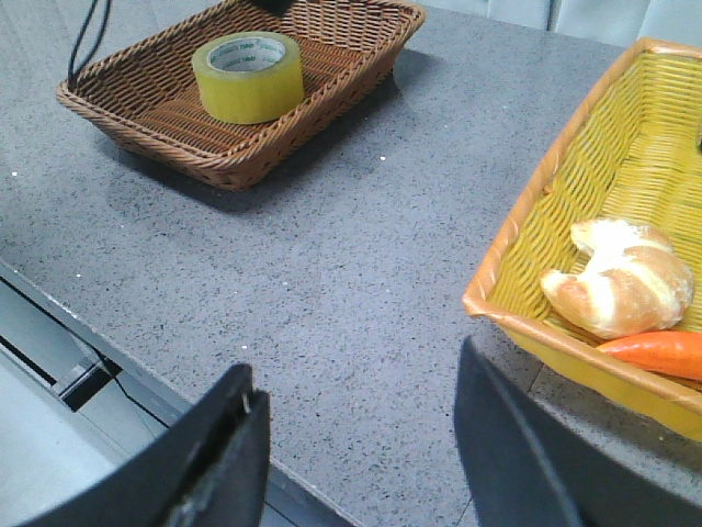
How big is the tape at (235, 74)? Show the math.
Real size ≈ 10.5 cm
Opposite edges: (198, 86), (301, 69)
Size in pixels = √((301 − 198)² + (86 − 69)²) = 104 px
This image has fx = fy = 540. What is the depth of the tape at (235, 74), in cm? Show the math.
Distance from the camera = focal length × real size / size in pixels = 540 × 10.5 / 104 = 54.5 cm
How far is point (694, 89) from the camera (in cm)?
49.5
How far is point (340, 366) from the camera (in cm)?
36.6
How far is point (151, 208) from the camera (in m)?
0.494
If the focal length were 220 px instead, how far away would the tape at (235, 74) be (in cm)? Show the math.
Distance from the camera = focal length × real size / size in pixels = 220 × 10.5 / 104 = 22.2 cm
